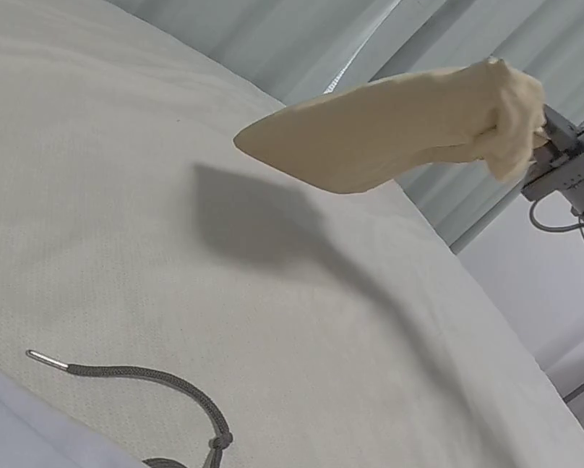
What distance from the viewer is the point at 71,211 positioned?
0.227 m

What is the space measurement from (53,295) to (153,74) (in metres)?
0.491

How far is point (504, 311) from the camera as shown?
203.2cm

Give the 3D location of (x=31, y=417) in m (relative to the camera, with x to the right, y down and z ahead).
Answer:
(-0.083, 0.052, 0.094)

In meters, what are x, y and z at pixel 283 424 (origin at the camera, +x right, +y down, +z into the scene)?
(-0.006, 0.111, 0.200)

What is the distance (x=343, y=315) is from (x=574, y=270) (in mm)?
2202

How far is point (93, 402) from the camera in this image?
0.472 feet

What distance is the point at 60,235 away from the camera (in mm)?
206

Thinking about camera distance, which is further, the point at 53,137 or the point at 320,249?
the point at 320,249

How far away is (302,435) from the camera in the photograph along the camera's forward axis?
20.2 centimetres

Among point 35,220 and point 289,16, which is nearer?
point 35,220

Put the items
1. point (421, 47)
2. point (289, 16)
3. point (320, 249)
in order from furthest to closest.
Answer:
point (421, 47)
point (289, 16)
point (320, 249)

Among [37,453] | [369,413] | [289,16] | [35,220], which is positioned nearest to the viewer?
[37,453]

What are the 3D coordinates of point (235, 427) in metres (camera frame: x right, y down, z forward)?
(-0.031, 0.100, 0.179)

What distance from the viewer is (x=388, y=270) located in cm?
55.8

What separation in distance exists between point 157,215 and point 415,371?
28.9cm

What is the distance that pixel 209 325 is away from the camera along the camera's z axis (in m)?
0.229

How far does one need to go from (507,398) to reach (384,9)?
1.213m

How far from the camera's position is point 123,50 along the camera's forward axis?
0.581 m

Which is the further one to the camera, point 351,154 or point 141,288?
point 351,154

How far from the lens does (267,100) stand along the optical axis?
1082mm

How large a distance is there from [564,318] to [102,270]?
2445mm

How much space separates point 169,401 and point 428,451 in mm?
225
